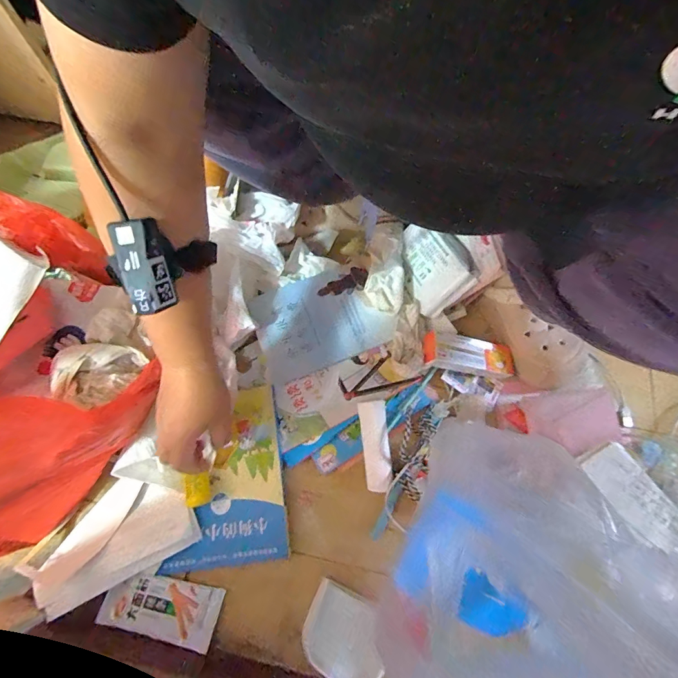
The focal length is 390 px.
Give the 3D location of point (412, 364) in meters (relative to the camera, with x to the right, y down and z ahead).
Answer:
(0.100, 0.035, 0.529)

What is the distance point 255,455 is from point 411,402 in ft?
0.756

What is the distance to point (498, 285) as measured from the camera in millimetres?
548

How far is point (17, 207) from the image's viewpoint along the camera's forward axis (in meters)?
0.443

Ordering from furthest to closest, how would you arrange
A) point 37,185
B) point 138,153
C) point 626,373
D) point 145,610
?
point 37,185 > point 626,373 > point 145,610 > point 138,153

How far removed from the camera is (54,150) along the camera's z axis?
0.684 metres

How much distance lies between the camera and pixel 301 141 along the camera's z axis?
17.41 inches

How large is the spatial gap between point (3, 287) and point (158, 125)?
0.779 feet

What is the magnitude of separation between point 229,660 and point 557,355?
0.563 metres

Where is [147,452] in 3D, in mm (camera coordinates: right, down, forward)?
(-244, 144, 491)

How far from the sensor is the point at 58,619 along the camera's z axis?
1.439 ft

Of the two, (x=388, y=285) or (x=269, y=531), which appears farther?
(x=388, y=285)

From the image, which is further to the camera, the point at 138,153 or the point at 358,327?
the point at 358,327

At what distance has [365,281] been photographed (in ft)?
1.930

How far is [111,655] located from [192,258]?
0.457 metres

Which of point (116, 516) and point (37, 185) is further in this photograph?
point (37, 185)

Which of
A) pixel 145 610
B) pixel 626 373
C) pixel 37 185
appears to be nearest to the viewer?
pixel 145 610

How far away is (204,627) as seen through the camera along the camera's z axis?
460 millimetres

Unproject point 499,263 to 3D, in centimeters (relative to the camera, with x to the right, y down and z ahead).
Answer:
(21.6, -10.2, 51.9)

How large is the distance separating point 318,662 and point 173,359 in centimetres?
37.5

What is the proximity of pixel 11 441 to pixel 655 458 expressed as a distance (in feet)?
2.514

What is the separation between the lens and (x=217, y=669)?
43.8 centimetres

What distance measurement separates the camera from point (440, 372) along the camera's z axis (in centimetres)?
58.0
